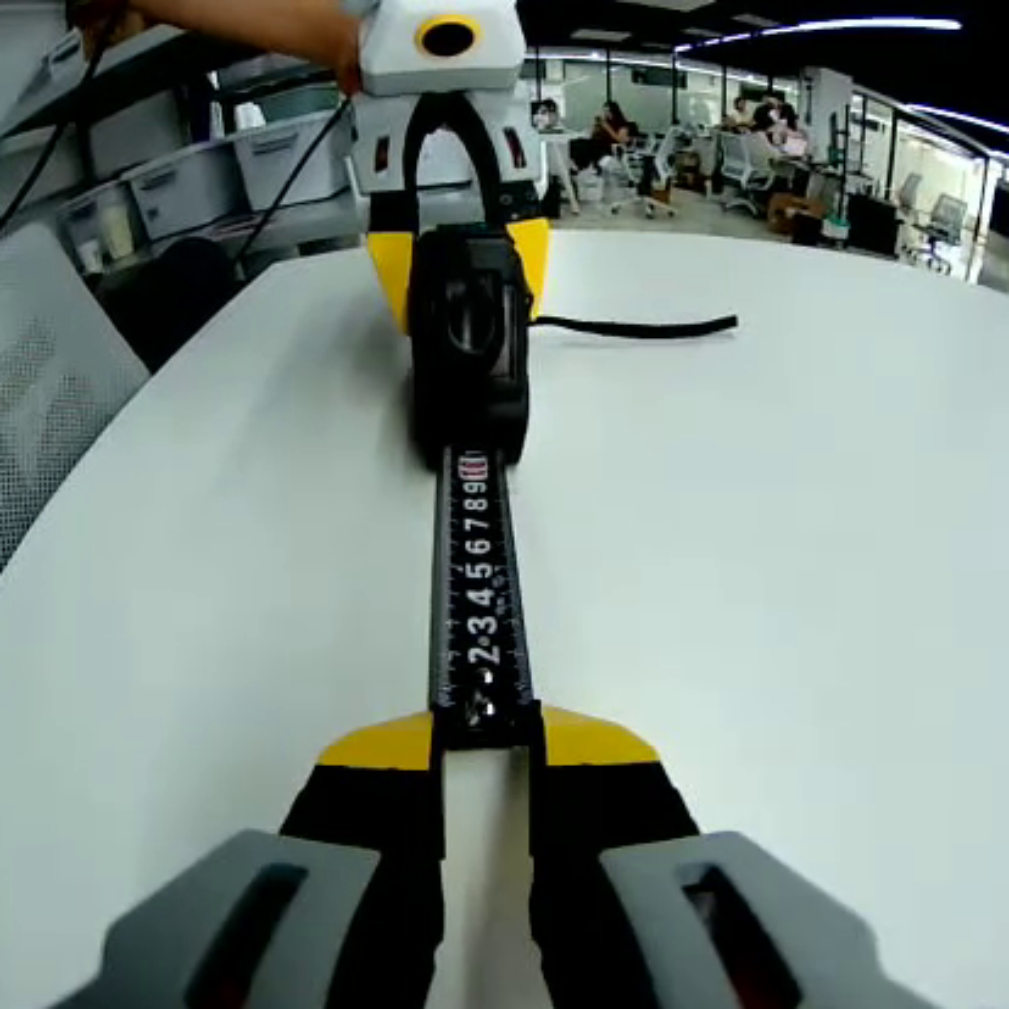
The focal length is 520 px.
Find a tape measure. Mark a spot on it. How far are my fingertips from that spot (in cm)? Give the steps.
Where the fingertips would meet: at (510, 706), depth: about 12.5 cm
Tape measure: at (481, 686), depth: about 12.4 cm
Ahead = object depth - fingertip depth = 12.4 - 12.5 = -0.1 cm
Right of the fingertips: about -0.8 cm
Down from the fingertips: about -0.7 cm
Straight-line distance = sqrt(ahead^2 + right^2 + down^2) = sqrt((-0.1)^2 + (-0.8)^2 + (-0.7)^2) = 1.1 cm
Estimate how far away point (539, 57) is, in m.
4.515
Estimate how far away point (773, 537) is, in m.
0.170
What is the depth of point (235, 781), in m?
0.109
